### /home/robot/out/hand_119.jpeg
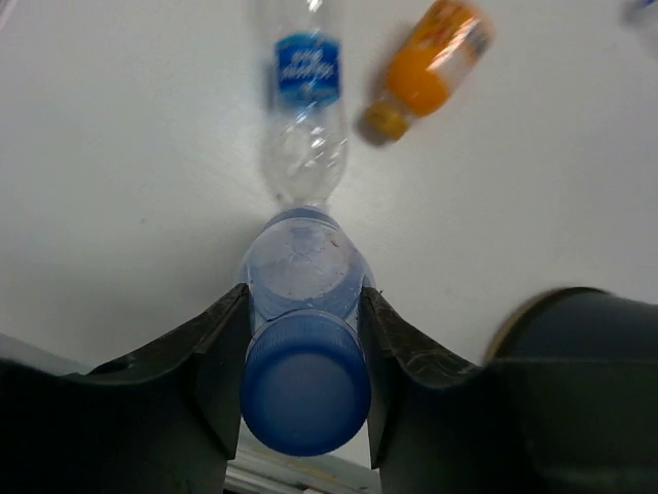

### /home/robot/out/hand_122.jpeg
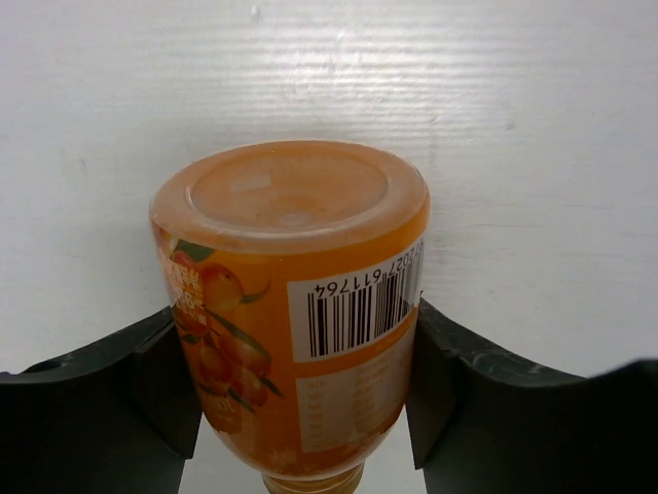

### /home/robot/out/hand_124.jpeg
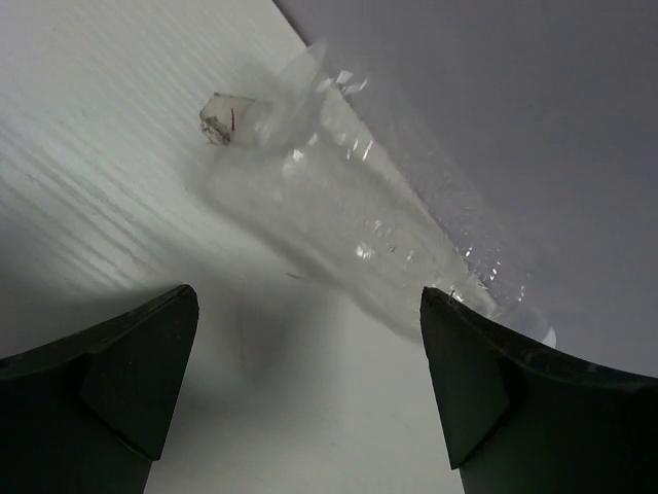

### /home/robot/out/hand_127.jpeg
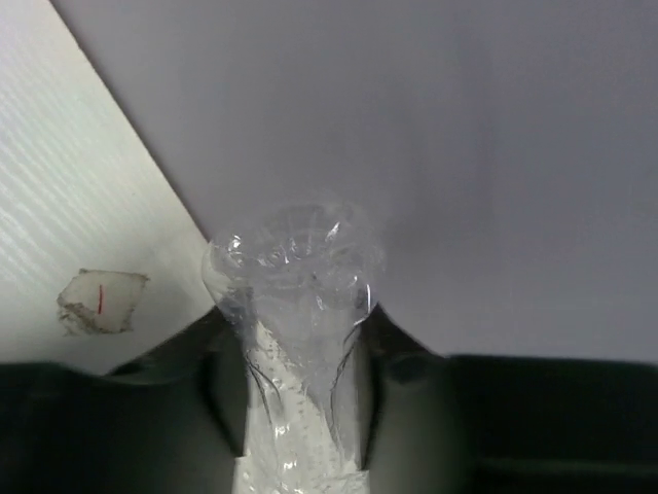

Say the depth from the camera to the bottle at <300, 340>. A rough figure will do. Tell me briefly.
13 cm, roughly.
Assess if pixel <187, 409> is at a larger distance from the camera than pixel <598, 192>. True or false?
False.
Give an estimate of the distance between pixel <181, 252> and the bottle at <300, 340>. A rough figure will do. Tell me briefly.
roughly 6 cm
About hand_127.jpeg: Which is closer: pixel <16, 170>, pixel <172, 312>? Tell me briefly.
Closer: pixel <16, 170>
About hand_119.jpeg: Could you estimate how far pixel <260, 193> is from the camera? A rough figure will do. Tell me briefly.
Maybe 37 cm.
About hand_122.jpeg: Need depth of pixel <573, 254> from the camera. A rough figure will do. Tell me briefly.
17 cm, roughly.
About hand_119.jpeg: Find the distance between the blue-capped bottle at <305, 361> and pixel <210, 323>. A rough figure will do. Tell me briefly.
My estimate is 3 cm.
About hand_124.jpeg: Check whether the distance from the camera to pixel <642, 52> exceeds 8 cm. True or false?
True.
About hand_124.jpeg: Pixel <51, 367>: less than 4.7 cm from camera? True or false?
False.
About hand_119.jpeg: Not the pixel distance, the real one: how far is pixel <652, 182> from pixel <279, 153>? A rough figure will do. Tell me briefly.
Around 45 cm, point to point.
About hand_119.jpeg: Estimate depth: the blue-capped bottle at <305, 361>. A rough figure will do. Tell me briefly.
It's roughly 10 cm from the lens.
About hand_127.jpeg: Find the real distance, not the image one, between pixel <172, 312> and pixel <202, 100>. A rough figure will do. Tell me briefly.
They're about 7 cm apart.
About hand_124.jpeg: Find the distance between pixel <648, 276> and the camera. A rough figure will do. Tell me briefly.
It's about 18 cm away.
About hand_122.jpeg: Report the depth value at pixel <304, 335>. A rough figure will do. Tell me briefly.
8 cm from the camera.
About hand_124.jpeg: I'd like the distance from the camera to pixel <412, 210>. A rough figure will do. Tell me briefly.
I'd say 22 cm.
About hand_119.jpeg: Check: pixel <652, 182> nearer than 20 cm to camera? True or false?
False.
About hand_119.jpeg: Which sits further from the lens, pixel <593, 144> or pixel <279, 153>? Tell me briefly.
Probably pixel <593, 144>.
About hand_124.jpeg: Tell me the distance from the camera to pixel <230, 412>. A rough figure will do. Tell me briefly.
About 16 cm from the camera.
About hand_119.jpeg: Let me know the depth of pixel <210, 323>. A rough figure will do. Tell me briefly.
Somewhere near 10 cm.
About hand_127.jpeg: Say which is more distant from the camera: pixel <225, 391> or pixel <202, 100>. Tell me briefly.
Pixel <202, 100> is further.
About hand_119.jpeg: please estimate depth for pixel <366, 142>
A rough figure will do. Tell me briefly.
Roughly 39 cm.
